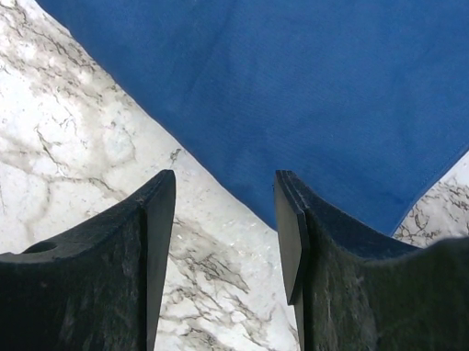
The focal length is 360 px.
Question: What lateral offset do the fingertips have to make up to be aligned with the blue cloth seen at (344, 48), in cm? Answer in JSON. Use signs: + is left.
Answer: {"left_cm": -7.0}

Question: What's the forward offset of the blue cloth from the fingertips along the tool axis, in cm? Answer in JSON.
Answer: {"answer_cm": 9.3}

